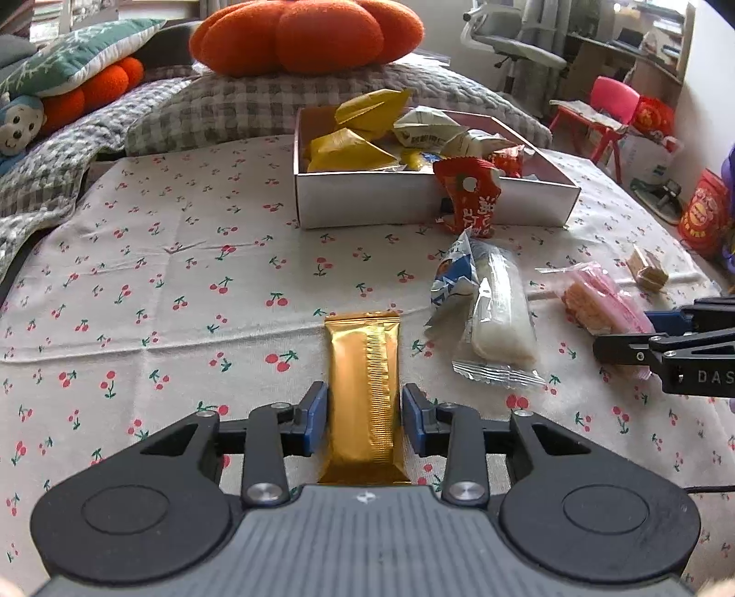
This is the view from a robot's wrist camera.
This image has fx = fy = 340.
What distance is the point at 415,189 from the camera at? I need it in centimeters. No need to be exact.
24 cm

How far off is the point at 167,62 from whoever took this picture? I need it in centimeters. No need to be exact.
56 cm

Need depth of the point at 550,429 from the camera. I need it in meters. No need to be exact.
0.08 m

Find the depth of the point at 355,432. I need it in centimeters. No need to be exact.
13 cm

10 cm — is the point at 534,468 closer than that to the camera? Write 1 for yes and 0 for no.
1

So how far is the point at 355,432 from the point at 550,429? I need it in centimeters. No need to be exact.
8 cm

